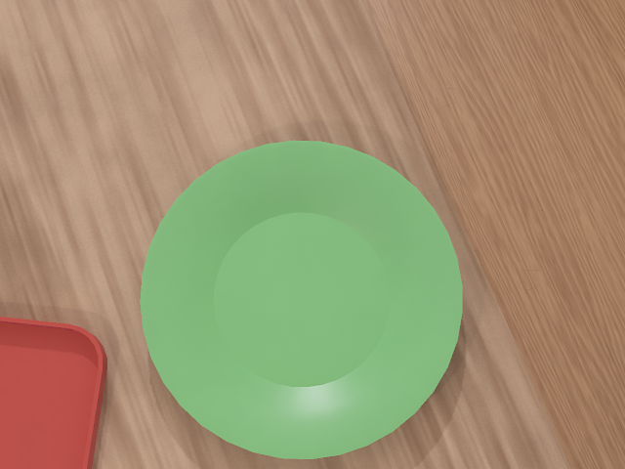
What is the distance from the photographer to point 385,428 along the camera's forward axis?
454 mm

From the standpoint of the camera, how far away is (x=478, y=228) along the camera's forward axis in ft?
4.67

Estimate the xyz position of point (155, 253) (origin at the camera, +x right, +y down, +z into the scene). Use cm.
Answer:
(-8.0, 1.0, 47.3)

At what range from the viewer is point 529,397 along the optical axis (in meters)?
0.48

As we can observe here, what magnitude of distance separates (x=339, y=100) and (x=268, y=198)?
2.79 inches

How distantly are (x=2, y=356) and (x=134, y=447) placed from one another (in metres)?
0.08

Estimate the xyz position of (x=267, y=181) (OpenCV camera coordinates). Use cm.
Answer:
(-2.4, -2.8, 48.8)

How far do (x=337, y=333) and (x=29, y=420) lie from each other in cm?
16.1

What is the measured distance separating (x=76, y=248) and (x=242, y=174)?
0.317 feet

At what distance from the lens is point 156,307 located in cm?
46.8

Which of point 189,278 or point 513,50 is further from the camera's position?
point 513,50

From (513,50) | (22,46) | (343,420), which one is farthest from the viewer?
(513,50)

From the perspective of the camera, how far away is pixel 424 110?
4.809 feet

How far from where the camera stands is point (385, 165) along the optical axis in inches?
19.09

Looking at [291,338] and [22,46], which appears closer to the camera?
[291,338]

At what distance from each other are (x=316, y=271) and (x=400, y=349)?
0.06m

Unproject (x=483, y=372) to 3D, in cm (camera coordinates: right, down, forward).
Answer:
(8.9, 7.1, 47.9)

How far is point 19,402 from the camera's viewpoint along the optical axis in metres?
0.47

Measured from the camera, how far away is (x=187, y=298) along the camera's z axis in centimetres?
47.5

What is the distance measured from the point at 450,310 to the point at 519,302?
963 mm

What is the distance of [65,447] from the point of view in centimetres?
46.5

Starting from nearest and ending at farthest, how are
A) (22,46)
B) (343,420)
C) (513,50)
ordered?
(343,420) < (22,46) < (513,50)
